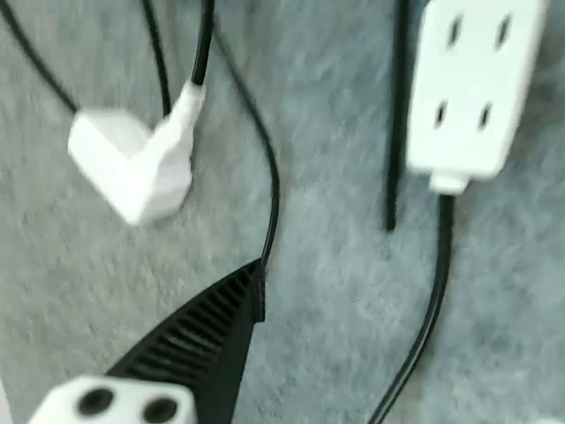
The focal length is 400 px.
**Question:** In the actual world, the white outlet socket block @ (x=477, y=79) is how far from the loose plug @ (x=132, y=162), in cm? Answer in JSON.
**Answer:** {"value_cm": 12.2}

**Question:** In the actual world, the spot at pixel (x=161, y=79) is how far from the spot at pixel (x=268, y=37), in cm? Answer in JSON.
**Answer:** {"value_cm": 5.1}

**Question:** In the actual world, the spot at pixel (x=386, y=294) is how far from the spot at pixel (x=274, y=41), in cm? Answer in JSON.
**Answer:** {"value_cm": 10.9}

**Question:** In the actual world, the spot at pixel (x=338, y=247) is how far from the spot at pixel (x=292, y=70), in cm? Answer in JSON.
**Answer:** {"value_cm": 7.3}

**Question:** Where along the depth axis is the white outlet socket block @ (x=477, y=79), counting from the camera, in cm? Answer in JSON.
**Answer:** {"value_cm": 11.0}

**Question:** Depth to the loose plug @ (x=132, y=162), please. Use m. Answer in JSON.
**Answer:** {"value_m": 0.156}

